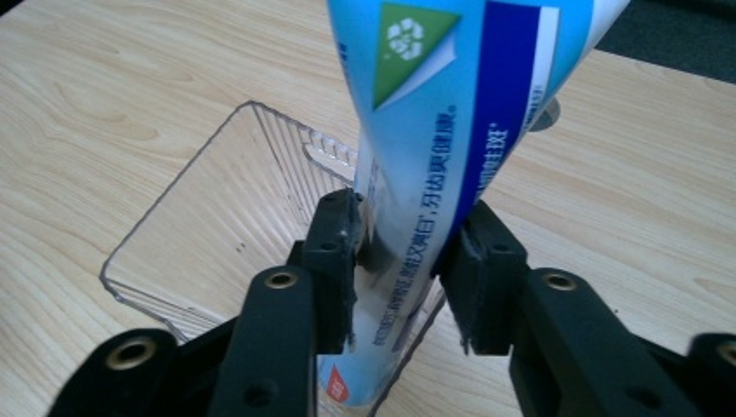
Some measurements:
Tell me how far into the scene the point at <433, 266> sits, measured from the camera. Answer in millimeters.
86 millimetres
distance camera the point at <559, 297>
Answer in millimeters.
66 millimetres
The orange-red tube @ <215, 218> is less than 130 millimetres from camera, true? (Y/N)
I can't find the orange-red tube in this picture.
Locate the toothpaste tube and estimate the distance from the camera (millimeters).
<452, 131>, 64 millimetres
